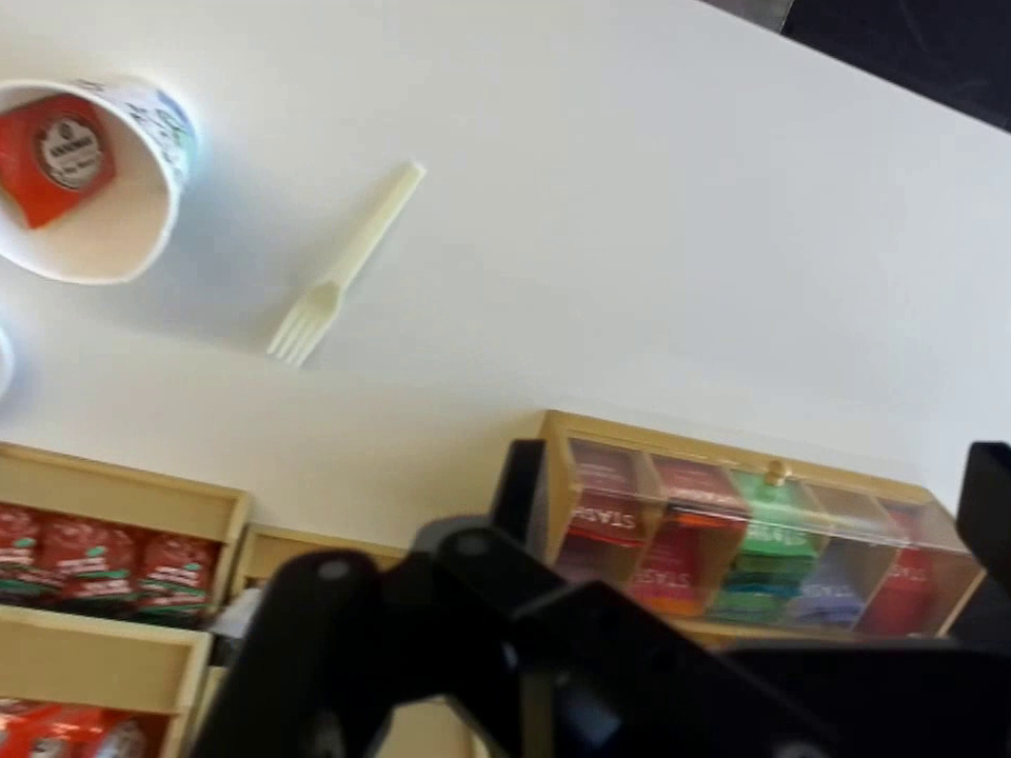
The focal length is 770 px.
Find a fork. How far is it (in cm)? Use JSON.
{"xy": [351, 258], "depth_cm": 47.3}
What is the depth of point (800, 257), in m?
0.542
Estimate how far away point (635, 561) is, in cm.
53.3
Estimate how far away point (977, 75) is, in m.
1.400
